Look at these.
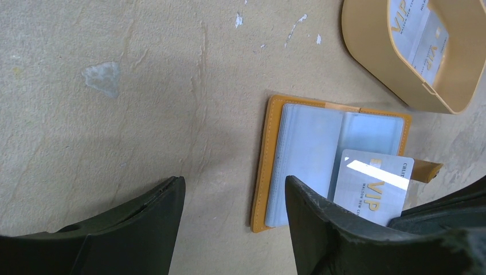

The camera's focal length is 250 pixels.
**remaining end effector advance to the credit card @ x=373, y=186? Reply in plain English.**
I'd say 2.8cm.

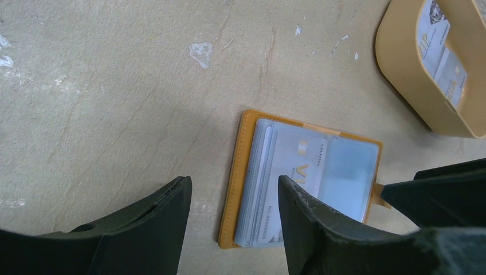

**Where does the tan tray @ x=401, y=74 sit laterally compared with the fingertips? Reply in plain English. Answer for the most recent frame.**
Just about 15.3cm to the right.

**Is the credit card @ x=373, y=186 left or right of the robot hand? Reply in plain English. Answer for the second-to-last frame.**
Confirmed: right.

